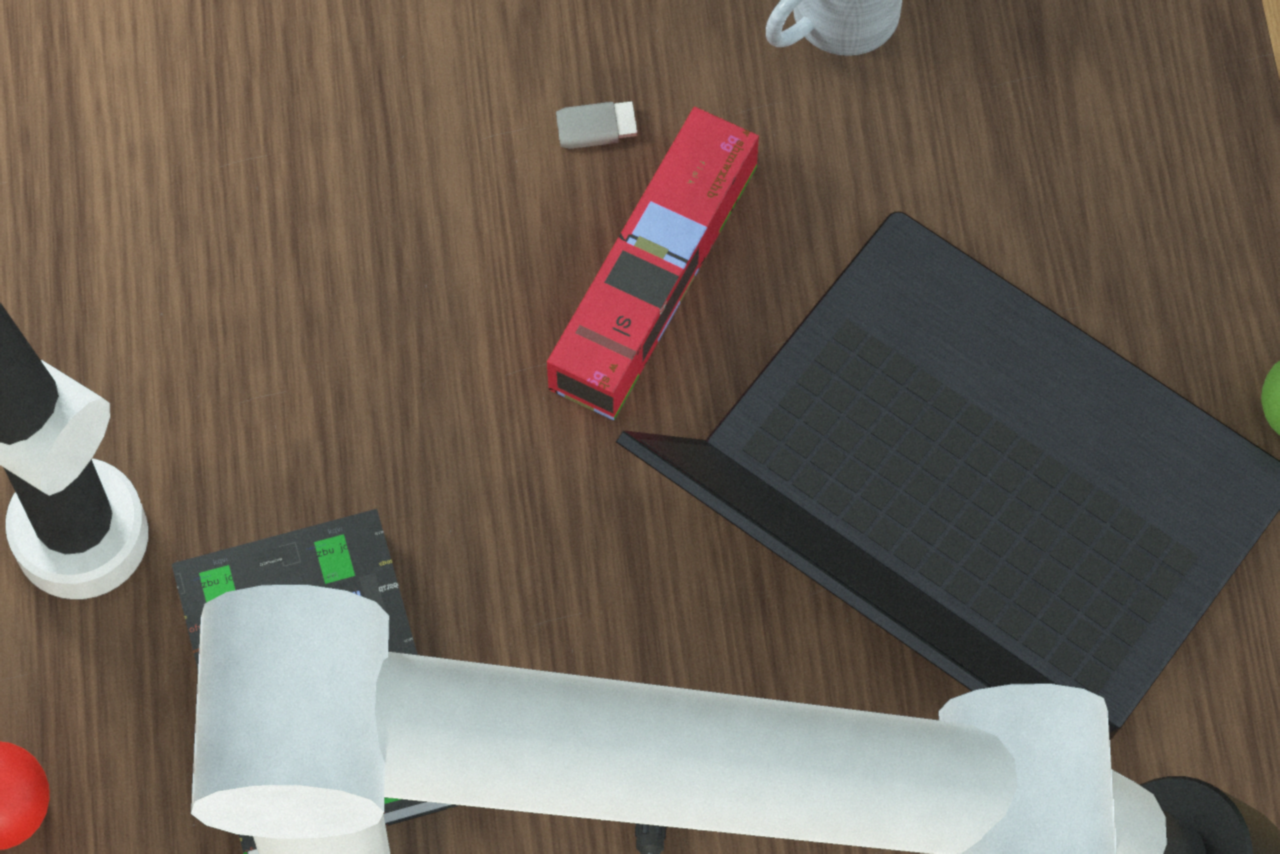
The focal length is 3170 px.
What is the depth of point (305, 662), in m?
1.13
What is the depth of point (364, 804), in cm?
113.8
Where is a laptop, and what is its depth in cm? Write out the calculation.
Position in the image: (982, 477)
Opposite edges: (787, 339), (1195, 625)
Span in the image = √((1195 − 787)² + (625 − 339)²) = 498 px
Physical span ≈ 30.7 cm
Depth = focal length × physical span ÷ span in the image = 3170 × 30.7 ÷ 498 = 195.4 cm
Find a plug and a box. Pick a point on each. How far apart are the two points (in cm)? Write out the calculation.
Plug: pixel (595, 124), depth ≈ 204.4 cm
Box: pixel (652, 263), depth ≈ 196.8 cm
Gap in the image plane ≈ 10.0 cm
Depth gap = 204.4 − 196.8 = 7.6 cm
Distance = √(gap in the image plane² + depth gap²) = √(10.0² + 7.6²) = 12.6 cm
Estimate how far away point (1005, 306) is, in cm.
199.2
